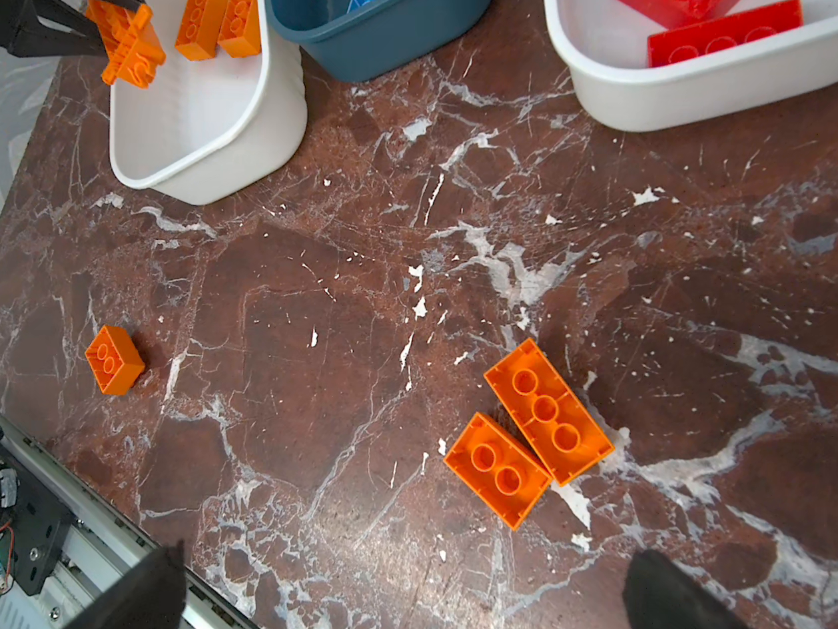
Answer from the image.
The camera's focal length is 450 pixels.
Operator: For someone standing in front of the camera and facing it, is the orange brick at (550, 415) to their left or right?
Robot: left
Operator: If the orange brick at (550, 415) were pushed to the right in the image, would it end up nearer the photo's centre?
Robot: no
